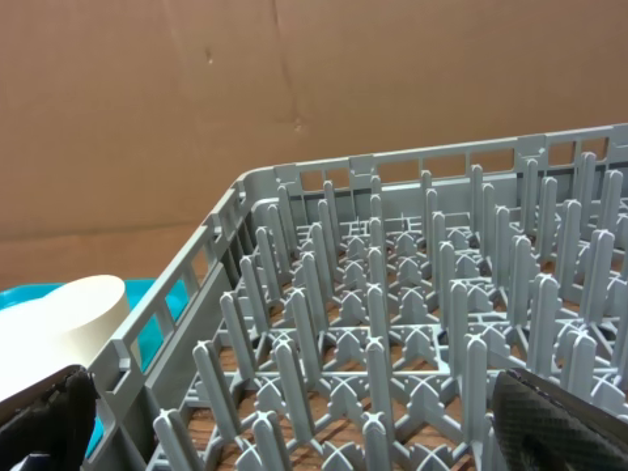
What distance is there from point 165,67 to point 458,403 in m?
0.54

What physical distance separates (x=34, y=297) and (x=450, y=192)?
0.51m

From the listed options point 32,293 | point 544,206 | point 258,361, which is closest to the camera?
point 258,361

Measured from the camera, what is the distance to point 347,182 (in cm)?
54.1

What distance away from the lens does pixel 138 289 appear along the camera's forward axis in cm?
49.1

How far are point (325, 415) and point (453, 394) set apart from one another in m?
0.09

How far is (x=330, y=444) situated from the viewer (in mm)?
263

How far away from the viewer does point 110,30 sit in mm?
562

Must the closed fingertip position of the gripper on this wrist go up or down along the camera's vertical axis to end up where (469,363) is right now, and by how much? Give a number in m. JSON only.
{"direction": "down", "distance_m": 0.036}

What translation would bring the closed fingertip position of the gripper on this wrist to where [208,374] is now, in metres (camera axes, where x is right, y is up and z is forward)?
(-0.061, -0.053, 0.168)

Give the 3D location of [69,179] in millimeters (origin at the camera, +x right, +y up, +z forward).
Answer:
(-408, 93, 686)

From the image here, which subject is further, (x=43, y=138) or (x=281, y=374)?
(x=43, y=138)

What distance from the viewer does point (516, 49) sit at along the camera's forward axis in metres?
0.50

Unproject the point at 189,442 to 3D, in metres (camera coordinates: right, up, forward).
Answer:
(-0.067, -0.111, 0.223)

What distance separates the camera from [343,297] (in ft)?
1.33

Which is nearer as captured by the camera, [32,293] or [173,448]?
[173,448]

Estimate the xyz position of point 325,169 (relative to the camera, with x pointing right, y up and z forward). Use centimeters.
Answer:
(1.3, 7.9, 51.2)

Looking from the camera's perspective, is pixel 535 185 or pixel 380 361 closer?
pixel 380 361

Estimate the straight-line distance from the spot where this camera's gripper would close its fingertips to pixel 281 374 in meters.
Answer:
0.17

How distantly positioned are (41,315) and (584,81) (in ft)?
2.01

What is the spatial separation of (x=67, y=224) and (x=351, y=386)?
64.7 centimetres

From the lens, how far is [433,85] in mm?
533

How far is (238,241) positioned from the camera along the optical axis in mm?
461

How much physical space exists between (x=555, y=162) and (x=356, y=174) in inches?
8.53

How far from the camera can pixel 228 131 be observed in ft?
1.97

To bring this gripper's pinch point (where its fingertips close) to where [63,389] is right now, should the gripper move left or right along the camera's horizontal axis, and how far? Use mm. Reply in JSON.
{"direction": "left", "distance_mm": 44}

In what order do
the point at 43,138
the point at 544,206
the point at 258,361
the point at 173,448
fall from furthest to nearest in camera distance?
the point at 43,138, the point at 544,206, the point at 258,361, the point at 173,448
